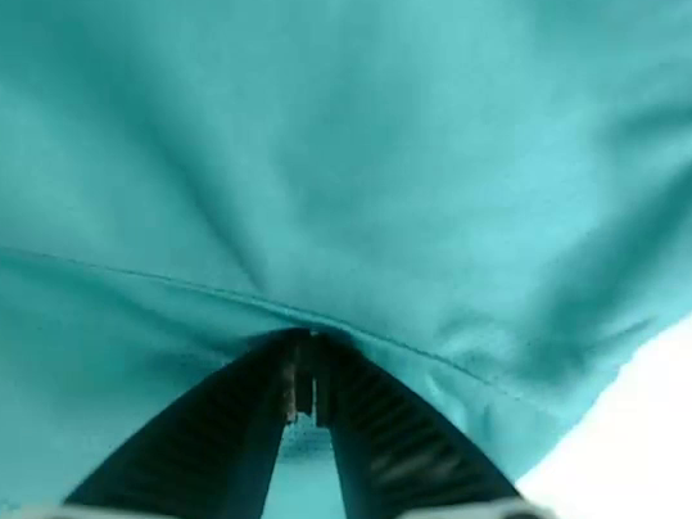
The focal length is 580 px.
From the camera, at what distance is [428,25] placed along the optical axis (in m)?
0.103

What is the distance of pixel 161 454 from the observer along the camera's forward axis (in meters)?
0.092

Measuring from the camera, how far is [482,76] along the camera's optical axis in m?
0.108

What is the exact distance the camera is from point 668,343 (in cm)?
12.8

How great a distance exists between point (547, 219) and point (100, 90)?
91 mm

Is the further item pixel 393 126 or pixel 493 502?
pixel 393 126

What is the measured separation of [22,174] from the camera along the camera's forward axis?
113 mm

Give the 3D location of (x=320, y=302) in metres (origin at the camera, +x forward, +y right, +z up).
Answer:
(0.126, -0.006, -0.009)

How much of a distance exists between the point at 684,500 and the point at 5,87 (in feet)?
0.574

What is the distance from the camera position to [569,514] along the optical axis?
14.2cm

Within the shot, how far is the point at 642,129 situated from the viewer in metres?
0.113

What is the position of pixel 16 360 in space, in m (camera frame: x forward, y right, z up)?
(0.126, -0.072, -0.022)

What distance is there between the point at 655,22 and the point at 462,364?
7.7cm

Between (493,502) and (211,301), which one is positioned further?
(211,301)

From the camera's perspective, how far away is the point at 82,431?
133 millimetres

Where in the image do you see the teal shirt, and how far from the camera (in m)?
(304, 127), 0.113 m
